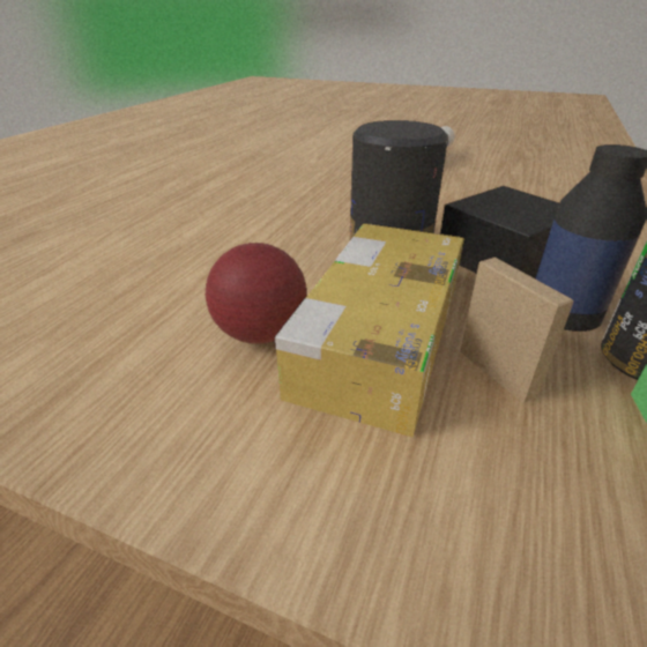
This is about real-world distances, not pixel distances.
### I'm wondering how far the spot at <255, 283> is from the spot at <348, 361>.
7.8 centimeters

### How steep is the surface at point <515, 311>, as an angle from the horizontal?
90°

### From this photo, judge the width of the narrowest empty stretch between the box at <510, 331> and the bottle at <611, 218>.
6.5 centimeters

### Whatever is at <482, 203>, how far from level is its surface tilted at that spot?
0°

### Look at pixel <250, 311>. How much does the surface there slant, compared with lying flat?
77°

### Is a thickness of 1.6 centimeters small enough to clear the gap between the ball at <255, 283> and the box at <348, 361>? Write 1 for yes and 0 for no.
0

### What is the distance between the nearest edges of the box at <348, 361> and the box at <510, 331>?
1.4 centimeters

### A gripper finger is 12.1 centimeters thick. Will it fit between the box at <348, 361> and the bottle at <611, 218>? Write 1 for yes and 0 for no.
0

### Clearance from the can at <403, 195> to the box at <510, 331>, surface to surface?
10.4 centimeters

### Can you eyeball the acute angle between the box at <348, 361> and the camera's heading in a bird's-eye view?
21°

